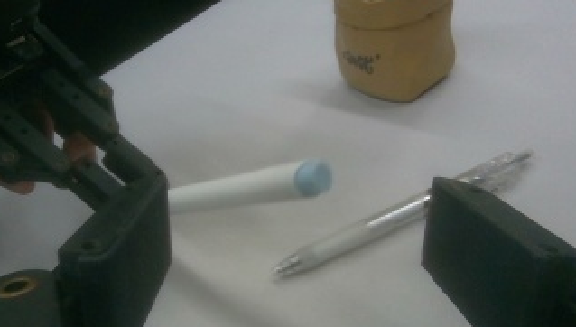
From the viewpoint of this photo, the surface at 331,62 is 0.367 meters away.
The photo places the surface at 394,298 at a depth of 0.181 meters.
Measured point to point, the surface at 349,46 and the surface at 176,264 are 0.189 meters apart.
